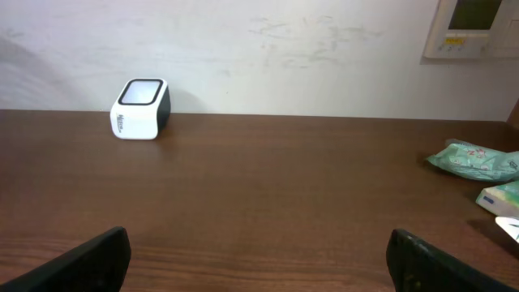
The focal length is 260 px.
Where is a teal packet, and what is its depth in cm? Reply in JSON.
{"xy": [480, 163], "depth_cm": 38.6}
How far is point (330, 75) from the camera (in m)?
0.583
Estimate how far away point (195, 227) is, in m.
0.322
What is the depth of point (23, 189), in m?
0.381
